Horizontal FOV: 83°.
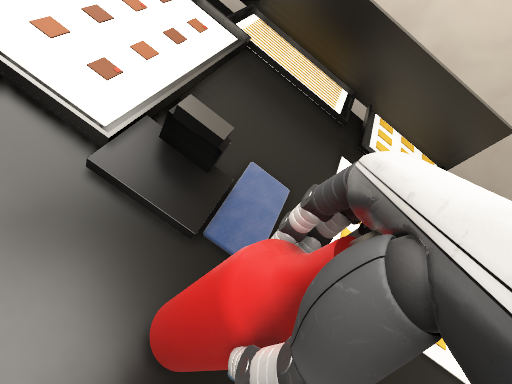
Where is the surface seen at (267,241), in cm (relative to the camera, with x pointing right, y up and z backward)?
(0.9, -3.9, -22.5)

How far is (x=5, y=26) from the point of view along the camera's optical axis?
534 mm

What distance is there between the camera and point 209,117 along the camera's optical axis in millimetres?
523

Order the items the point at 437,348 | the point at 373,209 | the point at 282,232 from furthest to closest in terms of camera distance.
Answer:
1. the point at 437,348
2. the point at 282,232
3. the point at 373,209

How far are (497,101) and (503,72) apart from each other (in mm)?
166

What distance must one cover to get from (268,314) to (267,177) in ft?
1.69

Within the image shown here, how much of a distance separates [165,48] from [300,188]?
1.627 ft

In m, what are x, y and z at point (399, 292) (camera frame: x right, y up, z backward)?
(0.045, -0.031, -0.090)

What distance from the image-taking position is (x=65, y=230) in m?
0.43

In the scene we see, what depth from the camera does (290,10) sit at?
43.29 inches

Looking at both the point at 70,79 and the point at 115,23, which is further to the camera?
the point at 115,23

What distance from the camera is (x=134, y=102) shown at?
1.948ft

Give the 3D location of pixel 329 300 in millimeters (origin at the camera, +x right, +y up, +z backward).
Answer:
(26, -39, -103)

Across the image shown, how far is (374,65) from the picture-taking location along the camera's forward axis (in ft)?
3.65

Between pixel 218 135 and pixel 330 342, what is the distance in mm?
447

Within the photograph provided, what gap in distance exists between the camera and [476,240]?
7.7 centimetres

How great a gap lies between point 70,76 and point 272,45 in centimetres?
71.9

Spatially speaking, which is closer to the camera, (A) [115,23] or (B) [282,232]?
(B) [282,232]

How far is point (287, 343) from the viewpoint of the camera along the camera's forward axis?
0.425 feet

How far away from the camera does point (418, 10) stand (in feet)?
5.04

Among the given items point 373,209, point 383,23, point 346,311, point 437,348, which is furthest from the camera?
point 383,23

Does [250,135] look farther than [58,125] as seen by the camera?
Yes

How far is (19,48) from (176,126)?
1.040 feet
